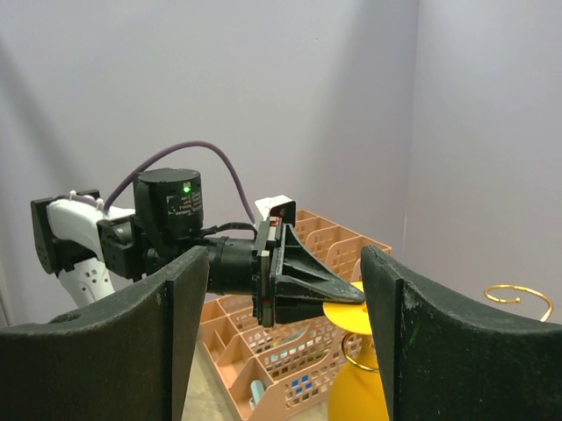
So how far away from us is the surface at <270, 199> in this picture? Answer in a sentence.
Answer:
The distance from the camera to the surface at <270, 199> is 42.1 cm.
So how far away from us is the surface at <27, 306> in this picture? Answer in a sentence.
Answer:
The distance from the camera to the surface at <27, 306> is 73.3 cm.
So how far away from us is the surface at <313, 44> in this picture? Answer in a sentence.
Answer:
The distance from the camera to the surface at <313, 44> is 82.0 cm.
So how far away from us is the surface at <250, 172> in this picture? Answer in a sentence.
Answer:
The distance from the camera to the surface at <250, 172> is 84.7 cm.
